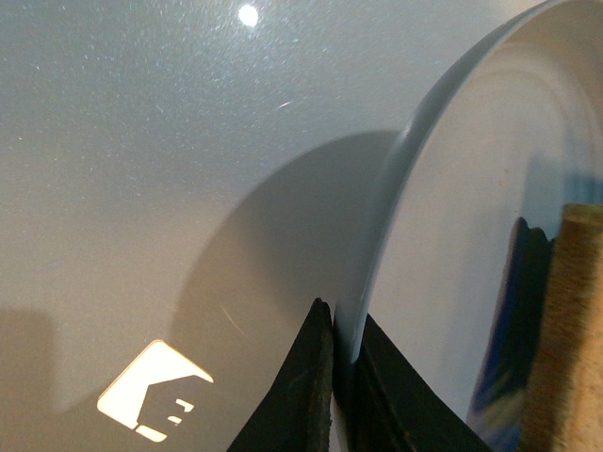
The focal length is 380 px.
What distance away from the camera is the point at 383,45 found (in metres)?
0.176

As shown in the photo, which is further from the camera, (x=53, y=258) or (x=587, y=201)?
(x=587, y=201)

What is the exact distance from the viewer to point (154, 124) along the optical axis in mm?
138

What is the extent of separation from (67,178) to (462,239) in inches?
5.52

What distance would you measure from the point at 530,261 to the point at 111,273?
170mm

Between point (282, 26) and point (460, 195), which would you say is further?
point (282, 26)

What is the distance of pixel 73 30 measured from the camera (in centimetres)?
12.5

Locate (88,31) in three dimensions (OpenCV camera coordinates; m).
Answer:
(-0.072, -0.068, 0.127)

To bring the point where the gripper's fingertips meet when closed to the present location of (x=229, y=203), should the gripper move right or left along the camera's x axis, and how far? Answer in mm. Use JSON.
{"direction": "left", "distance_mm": 38}

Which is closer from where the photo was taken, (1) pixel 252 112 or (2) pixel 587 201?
(1) pixel 252 112

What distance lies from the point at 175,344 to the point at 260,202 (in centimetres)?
6.6

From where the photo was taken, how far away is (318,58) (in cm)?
16.3

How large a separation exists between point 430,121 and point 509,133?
8.1 centimetres

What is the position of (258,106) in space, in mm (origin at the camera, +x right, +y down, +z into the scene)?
(-17, -51, 154)

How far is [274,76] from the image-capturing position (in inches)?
6.13

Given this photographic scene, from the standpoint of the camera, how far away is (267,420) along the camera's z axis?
0.063 m

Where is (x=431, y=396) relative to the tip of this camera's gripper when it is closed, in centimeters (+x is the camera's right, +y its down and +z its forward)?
(1.5, 0.9, -3.2)

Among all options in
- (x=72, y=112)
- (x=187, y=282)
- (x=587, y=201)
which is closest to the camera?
(x=72, y=112)

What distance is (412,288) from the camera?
0.398ft

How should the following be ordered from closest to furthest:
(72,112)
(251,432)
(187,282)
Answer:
(251,432), (72,112), (187,282)

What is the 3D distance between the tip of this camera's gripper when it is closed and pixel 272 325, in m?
0.071

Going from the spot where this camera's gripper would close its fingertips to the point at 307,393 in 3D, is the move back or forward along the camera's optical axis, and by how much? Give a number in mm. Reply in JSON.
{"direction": "back", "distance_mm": 34}

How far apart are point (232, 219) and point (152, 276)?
0.038 m

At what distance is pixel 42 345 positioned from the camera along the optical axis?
13.0 centimetres

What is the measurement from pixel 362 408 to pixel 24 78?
0.460ft

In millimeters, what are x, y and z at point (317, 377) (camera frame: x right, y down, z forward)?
(3, 28, 71)

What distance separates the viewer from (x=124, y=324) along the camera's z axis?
0.141 metres
